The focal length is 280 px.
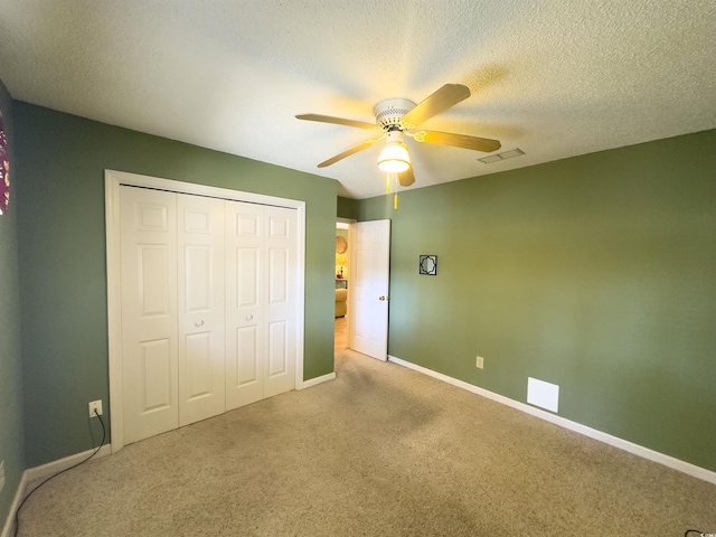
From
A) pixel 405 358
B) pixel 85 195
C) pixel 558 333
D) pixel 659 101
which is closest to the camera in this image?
pixel 659 101

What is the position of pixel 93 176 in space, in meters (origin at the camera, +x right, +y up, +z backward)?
(-1.88, 0.66, -1.96)

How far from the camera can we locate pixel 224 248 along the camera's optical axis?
259cm

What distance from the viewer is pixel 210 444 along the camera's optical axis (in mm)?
2186

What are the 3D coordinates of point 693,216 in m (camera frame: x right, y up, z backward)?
(2.41, 0.37, -1.99)

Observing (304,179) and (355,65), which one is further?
(304,179)

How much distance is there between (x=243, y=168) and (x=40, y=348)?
1.96m

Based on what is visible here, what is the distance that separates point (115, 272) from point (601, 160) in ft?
13.1

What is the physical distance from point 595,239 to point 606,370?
1.11m

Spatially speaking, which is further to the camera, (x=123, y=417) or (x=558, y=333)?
(x=558, y=333)

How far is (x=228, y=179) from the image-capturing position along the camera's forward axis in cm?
257

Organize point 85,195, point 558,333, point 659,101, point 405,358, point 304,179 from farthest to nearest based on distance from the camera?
point 405,358, point 304,179, point 558,333, point 85,195, point 659,101

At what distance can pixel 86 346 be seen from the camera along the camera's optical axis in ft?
6.46

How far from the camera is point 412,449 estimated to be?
2.17 metres

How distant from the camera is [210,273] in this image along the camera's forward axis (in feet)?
8.25

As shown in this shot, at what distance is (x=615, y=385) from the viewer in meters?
2.29

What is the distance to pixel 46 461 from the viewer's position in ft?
6.03

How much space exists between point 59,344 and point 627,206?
4.34 meters

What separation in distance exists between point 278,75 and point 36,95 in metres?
1.53

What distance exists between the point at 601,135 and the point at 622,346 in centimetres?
167

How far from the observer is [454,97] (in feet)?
3.97

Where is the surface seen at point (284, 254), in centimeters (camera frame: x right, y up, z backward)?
(-79, 15, -299)
